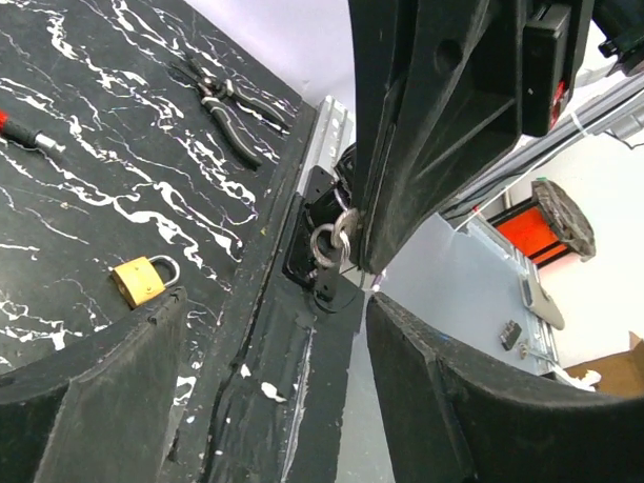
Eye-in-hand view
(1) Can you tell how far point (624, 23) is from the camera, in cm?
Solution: 40.8cm from the camera.
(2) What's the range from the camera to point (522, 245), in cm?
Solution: It's roughly 188.0cm from the lens.
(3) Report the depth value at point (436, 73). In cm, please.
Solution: 14.1cm or so.
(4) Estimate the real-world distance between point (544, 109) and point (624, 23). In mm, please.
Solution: Roughly 326mm.
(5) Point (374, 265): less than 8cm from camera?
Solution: No.
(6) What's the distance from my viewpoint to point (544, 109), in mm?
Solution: 171mm.
